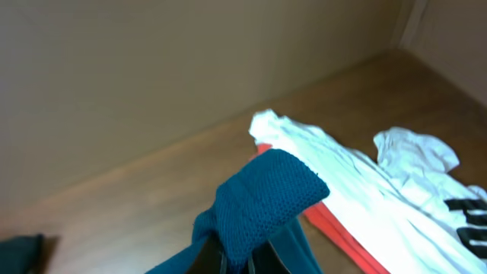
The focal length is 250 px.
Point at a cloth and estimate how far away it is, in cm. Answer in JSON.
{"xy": [389, 224], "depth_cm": 44.1}
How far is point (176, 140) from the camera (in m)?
0.748
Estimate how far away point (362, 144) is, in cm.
57.5
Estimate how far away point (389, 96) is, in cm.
63.1
